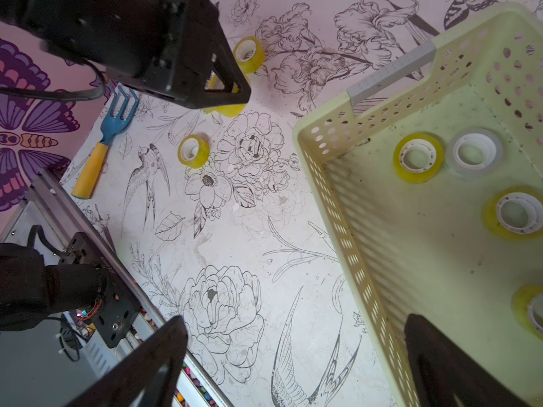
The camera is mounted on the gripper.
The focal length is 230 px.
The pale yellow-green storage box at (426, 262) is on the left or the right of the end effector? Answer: Right.
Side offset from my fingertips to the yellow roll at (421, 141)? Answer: Right by 13 cm.
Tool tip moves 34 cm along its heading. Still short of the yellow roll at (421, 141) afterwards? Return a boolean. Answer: False
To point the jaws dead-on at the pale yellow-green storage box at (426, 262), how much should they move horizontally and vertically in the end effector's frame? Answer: Right by 13 cm, then down by 7 cm.
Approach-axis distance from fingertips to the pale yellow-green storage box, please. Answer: Approx. 12 cm.
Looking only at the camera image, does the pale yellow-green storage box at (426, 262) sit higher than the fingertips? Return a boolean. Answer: True.
